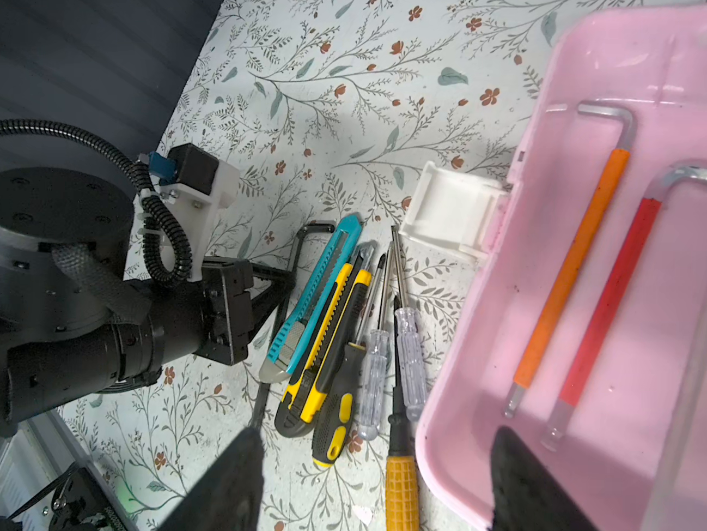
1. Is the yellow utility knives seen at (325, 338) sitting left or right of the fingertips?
Confirmed: left.
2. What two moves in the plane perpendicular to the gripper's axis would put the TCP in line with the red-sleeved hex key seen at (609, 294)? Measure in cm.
In the tool frame, pointing the fingers straight at the red-sleeved hex key seen at (609, 294) calls for a shift of 14.4 cm right and 4.2 cm down.
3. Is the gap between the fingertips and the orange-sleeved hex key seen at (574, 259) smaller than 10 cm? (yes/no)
no
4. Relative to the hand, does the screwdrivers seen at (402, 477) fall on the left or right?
Right, that's it.
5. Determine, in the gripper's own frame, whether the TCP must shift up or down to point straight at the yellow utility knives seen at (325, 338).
In the gripper frame, pointing straight at the yellow utility knives seen at (325, 338) requires the gripper to move down.
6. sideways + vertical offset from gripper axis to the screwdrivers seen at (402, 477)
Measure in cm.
To line the gripper up with the screwdrivers seen at (402, 477) in its own frame, it should move 1.8 cm right and 15.4 cm down.
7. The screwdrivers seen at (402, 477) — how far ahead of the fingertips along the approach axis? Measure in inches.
About 3.5 in.
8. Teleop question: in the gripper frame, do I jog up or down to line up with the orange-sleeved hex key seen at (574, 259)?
To aim directly at the orange-sleeved hex key seen at (574, 259), the end effector must shift, in its own frame, down.
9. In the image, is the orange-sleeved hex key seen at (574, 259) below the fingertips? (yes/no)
No.
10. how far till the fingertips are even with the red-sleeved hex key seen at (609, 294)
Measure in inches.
Roughly 4.8 in ahead of the tips.
